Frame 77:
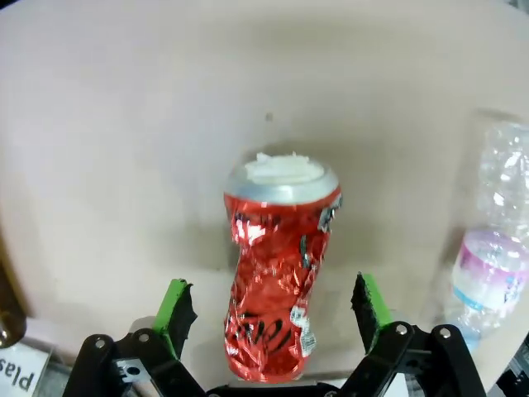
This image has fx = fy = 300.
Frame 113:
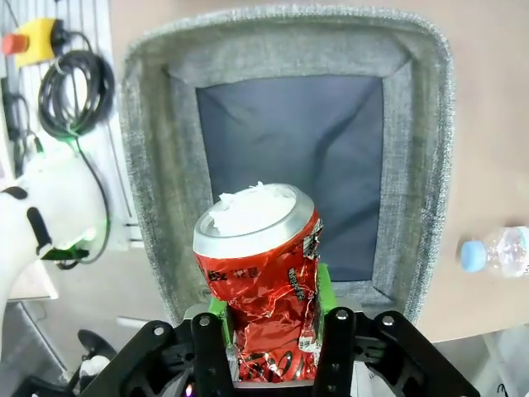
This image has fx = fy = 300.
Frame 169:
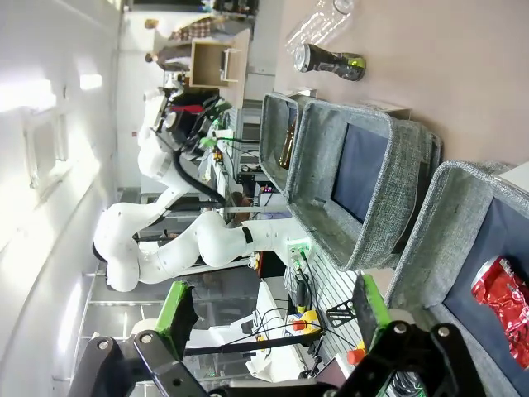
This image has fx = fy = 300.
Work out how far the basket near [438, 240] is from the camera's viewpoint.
about 13.1 inches
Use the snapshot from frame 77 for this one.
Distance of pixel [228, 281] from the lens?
about 7.3 inches
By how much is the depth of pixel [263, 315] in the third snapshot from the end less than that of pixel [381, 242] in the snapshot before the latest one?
5.1 inches
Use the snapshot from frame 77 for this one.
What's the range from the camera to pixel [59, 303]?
about 7.9 inches
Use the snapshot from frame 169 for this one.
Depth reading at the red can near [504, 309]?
about 8.5 inches
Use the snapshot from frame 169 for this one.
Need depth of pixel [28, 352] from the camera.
about 71.3 inches
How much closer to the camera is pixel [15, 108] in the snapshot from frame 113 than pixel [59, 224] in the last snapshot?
89.7 inches
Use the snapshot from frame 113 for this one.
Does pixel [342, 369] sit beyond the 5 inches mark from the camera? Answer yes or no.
no
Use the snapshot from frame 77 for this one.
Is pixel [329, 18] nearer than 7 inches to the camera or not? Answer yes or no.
yes
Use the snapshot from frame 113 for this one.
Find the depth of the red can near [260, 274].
about 4.5 inches
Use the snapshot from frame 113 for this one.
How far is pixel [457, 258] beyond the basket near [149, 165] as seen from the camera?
about 2.4 inches
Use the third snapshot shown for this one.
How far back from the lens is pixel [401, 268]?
about 13.0 inches
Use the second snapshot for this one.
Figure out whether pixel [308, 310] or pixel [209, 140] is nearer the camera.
pixel [308, 310]
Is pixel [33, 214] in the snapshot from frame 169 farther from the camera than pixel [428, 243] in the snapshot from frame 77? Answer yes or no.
yes
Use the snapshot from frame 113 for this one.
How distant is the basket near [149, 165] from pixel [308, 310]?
about 6.4 inches
